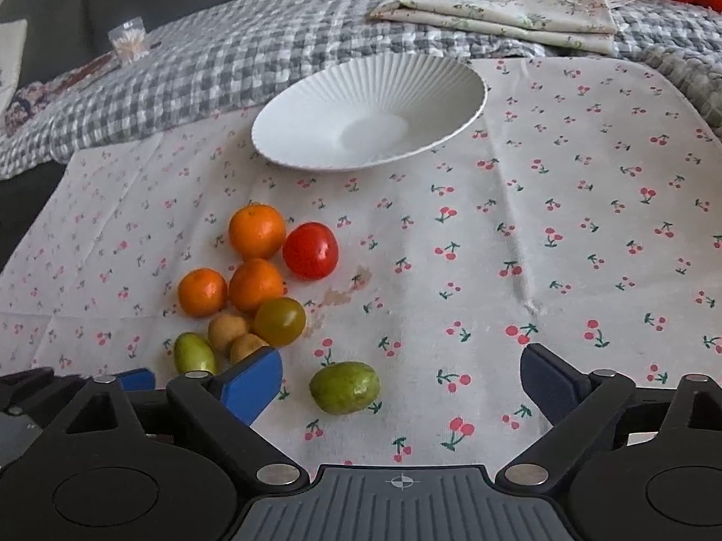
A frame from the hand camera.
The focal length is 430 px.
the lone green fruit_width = 0.04 m
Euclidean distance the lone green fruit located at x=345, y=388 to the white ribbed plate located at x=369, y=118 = 0.29 m
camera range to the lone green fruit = 0.20 m
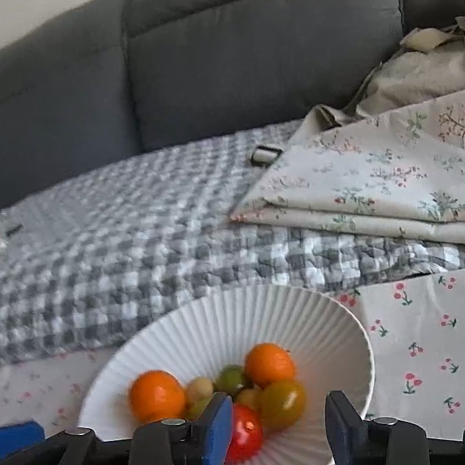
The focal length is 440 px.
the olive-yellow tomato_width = 0.03 m
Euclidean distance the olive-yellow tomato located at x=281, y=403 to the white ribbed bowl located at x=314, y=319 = 0.08 m
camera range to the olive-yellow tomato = 0.27 m
